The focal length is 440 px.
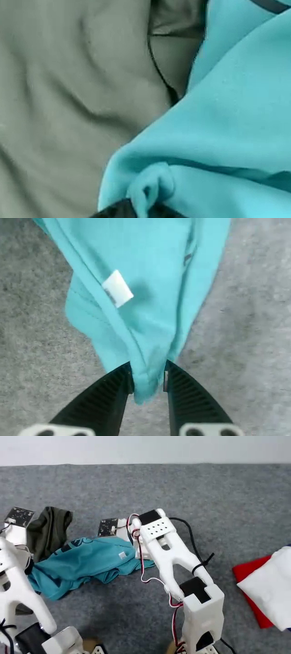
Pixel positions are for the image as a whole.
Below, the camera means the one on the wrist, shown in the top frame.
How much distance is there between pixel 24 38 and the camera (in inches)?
7.62

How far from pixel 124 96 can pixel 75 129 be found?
1.11 inches

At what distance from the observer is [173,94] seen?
7.43 inches

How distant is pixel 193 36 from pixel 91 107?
0.06 m

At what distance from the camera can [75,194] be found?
211mm

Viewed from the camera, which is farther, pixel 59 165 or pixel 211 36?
pixel 59 165

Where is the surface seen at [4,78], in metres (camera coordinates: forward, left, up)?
(0.201, 0.063, 0.013)

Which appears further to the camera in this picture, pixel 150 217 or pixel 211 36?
pixel 211 36

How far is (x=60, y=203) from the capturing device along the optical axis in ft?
0.70

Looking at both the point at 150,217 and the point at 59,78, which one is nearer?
the point at 150,217

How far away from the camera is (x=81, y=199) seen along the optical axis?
21.1cm

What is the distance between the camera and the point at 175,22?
17.6cm

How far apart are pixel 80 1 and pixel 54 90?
0.04 metres

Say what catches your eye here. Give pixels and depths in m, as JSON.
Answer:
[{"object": "olive shirt", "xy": [34, 68], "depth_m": 0.198}]

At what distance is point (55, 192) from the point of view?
213mm

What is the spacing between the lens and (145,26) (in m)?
0.17

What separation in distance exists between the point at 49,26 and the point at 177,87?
6.0 centimetres

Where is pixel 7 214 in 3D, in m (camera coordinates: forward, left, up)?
(0.220, 0.069, -0.053)
